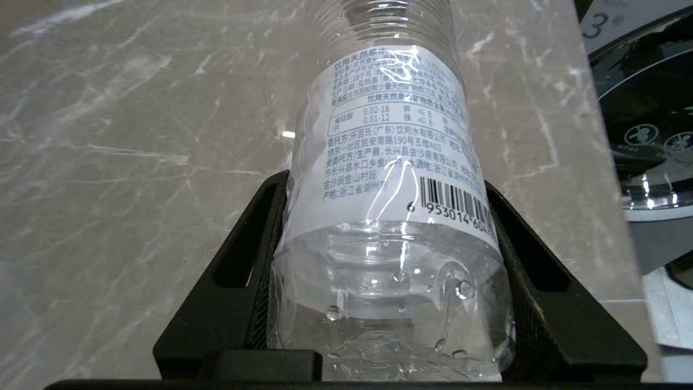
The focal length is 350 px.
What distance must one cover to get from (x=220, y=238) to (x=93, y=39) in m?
0.25

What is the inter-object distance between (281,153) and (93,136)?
0.419ft

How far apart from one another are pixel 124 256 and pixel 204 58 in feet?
0.59

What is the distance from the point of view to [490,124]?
9.86 inches

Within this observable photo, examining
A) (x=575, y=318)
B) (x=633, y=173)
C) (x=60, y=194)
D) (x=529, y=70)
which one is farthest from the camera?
(x=633, y=173)

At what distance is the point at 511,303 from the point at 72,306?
19.2 centimetres

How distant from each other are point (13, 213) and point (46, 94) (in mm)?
110

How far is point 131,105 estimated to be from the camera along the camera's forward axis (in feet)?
0.83

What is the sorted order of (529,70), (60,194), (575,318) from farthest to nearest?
(529,70) → (60,194) → (575,318)

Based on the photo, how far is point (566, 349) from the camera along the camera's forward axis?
0.07 m

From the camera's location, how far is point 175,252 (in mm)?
185

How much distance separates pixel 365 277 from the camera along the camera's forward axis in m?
0.08

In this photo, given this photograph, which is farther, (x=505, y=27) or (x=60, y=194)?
(x=505, y=27)

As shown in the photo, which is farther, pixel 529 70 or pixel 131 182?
pixel 529 70

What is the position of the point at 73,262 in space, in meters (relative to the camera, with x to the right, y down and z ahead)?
(-0.142, 0.033, 0.179)

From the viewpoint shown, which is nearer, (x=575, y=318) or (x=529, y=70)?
(x=575, y=318)

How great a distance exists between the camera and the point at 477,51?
30.5 centimetres

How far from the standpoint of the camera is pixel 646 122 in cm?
69.5

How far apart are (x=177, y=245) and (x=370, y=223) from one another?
0.14m

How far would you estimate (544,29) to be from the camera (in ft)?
1.08

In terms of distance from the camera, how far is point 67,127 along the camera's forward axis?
0.24m

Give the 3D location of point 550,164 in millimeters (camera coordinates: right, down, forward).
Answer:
(134, -23, 229)

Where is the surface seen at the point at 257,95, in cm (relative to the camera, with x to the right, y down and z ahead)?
(-6.7, -7.7, 26.2)
